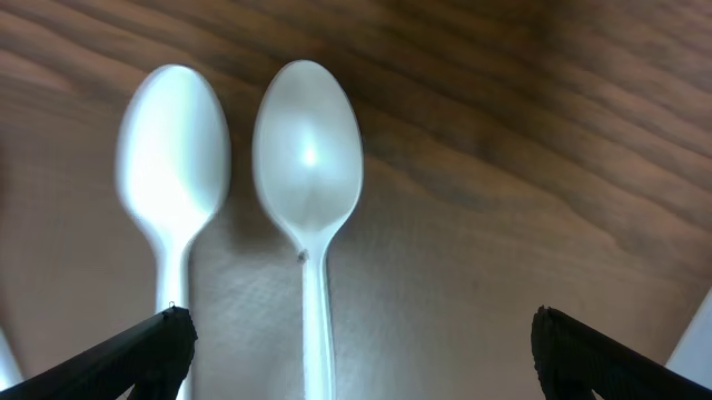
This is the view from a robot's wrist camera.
distance from camera to the white spoon @ (x=174, y=140)? Answer: About 12.7 centimetres.
With a tolerance of 5 centimetres, is the gripper pointed at the white spoon @ (x=174, y=140)? (Y/N) Answer: N
